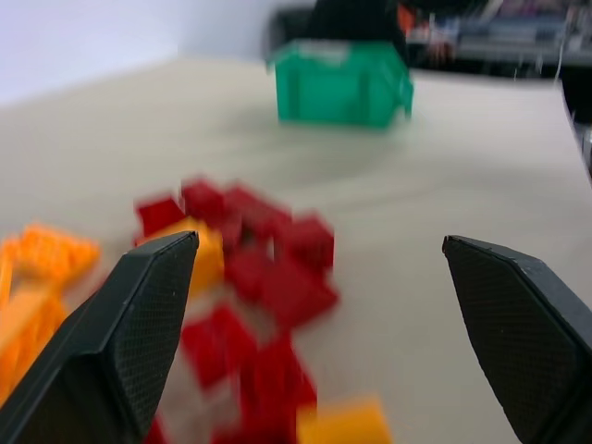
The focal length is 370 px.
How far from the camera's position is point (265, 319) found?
20.2cm

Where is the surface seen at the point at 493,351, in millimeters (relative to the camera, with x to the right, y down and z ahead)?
(42, 28, 77)

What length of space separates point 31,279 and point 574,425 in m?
0.25

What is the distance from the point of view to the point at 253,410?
0.14 metres

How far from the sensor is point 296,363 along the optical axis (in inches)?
6.07

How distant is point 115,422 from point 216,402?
0.348 feet

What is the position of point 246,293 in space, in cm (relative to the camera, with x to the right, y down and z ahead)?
(-2.9, 4.0, 21.0)

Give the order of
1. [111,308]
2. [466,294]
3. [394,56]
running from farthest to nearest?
1. [394,56]
2. [466,294]
3. [111,308]

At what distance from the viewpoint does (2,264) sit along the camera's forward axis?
0.20m

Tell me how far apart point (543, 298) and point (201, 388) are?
0.480ft

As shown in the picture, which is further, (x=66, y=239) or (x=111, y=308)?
(x=66, y=239)

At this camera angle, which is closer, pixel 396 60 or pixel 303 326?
pixel 303 326

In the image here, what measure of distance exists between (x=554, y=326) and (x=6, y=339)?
19.4 cm

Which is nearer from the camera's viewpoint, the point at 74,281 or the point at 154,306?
the point at 154,306

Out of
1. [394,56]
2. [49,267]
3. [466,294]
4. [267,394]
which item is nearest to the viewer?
[466,294]

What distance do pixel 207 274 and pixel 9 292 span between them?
10.9 cm

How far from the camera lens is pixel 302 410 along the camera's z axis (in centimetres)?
14.2

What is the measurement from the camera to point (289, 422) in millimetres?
135

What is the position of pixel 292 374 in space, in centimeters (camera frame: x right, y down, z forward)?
(-0.1, 6.3, 15.1)

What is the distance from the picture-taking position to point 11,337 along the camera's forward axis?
0.508ft

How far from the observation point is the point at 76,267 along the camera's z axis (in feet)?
0.72

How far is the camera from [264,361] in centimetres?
15.3

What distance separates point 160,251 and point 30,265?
0.18m
